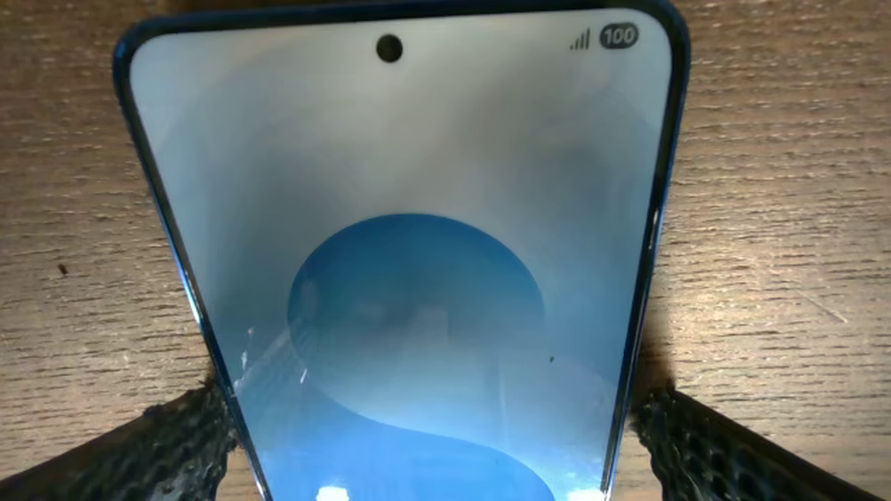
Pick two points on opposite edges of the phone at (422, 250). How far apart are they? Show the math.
True span ~ 7.5 cm
Edge pixels: (174, 250), (655, 250)
Span in pixels = 655 - 174 = 481 px
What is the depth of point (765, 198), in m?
0.075
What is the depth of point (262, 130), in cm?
6.2
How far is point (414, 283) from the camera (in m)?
0.072
